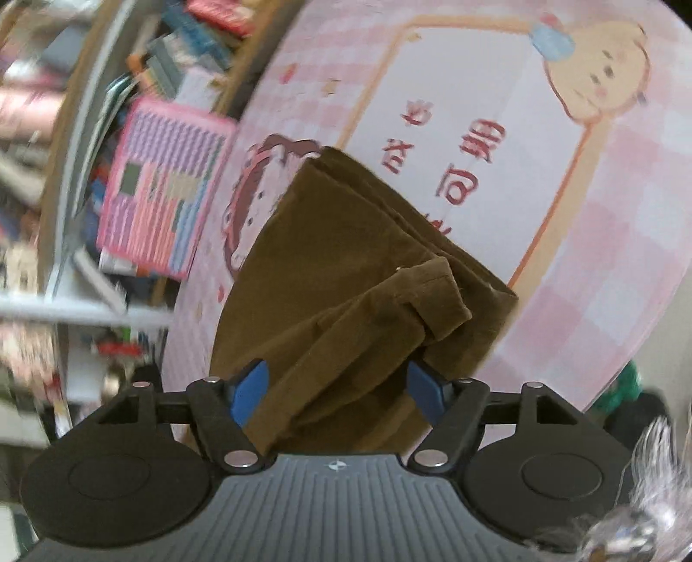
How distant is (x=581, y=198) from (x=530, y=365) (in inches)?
3.72

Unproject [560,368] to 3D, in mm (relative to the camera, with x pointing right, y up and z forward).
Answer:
(116, -42, 133)

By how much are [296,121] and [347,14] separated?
0.17m

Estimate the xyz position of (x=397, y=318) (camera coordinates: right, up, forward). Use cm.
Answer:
(3.0, -1.5, 15.3)

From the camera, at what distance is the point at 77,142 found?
45.1 cm

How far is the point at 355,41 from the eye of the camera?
286mm

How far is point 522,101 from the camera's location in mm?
154

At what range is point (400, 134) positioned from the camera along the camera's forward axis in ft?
0.76

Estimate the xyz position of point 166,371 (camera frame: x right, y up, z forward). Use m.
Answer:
(-0.413, -0.206, 0.699)

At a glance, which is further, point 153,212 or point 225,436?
point 153,212

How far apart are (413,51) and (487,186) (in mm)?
157

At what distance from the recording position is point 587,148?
12.4 cm

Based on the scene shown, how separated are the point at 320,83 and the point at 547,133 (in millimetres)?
275

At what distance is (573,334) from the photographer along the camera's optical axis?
12.9 cm

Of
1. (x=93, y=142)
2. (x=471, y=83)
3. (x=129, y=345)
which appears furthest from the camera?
(x=129, y=345)

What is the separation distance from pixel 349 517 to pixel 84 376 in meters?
1.15

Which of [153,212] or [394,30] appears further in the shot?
[153,212]

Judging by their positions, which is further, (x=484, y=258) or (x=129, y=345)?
(x=129, y=345)

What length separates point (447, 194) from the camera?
0.20 m

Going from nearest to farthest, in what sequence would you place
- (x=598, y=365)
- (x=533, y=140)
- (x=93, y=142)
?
(x=598, y=365)
(x=533, y=140)
(x=93, y=142)

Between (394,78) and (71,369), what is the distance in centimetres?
116.9

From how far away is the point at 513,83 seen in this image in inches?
6.18

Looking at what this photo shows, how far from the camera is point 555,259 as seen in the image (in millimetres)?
141
